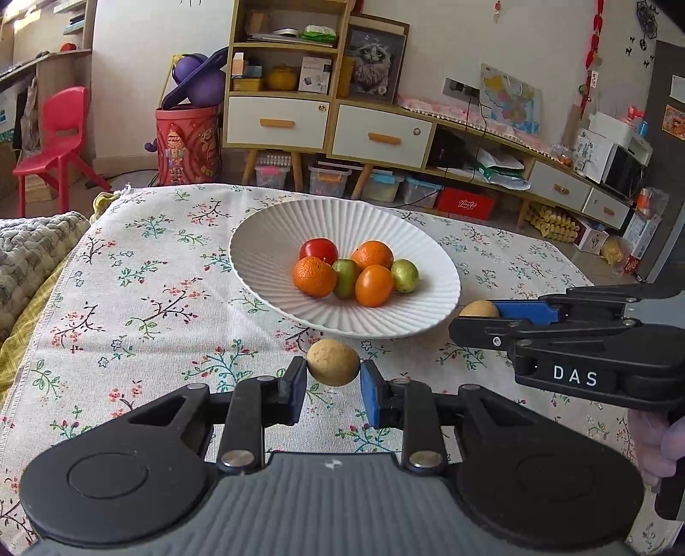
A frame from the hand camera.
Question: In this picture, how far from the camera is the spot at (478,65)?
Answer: around 1084 mm

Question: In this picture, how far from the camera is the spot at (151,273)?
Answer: around 272 mm

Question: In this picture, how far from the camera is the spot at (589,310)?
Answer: around 145 mm

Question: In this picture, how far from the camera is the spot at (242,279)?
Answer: around 228 mm

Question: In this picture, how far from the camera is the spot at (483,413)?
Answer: around 78 mm

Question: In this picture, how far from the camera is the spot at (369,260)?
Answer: around 285 mm

